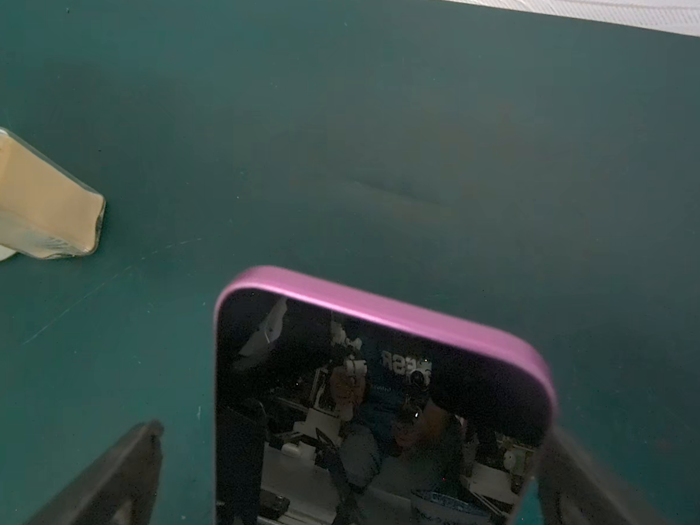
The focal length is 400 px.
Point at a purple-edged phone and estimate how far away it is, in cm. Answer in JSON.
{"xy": [387, 409], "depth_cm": 8.3}
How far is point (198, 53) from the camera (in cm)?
32.5
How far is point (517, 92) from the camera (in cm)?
27.9
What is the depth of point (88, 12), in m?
0.359
